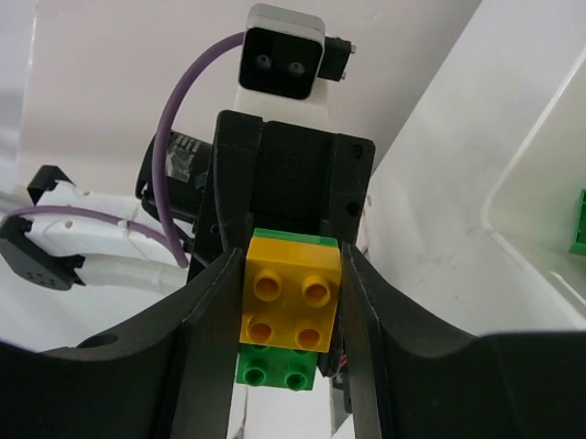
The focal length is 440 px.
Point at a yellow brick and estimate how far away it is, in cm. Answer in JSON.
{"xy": [293, 277], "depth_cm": 14.2}
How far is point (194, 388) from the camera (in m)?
0.08
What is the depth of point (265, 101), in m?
0.25
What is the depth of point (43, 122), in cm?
70.3
